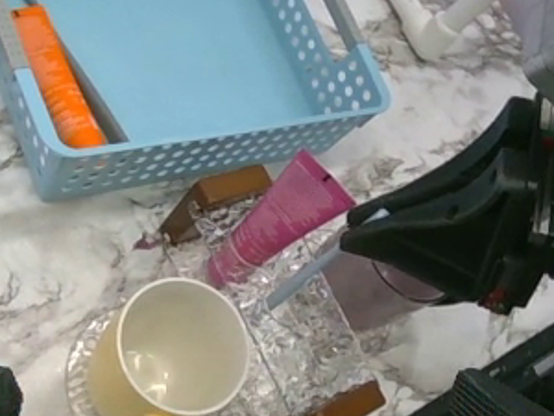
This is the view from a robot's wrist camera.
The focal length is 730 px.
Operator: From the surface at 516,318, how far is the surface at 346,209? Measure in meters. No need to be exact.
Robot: approximately 0.34 m
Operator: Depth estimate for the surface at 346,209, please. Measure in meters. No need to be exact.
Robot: approximately 0.43 m
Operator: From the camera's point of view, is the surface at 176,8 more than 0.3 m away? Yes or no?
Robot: yes
